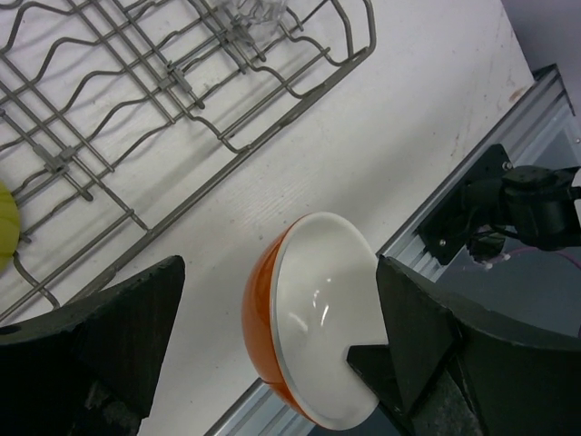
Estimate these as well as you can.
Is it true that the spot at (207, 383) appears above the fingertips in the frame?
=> No
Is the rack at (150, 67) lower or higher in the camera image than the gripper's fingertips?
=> Higher
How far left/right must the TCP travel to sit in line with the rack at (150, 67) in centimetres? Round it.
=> Left by 12 cm
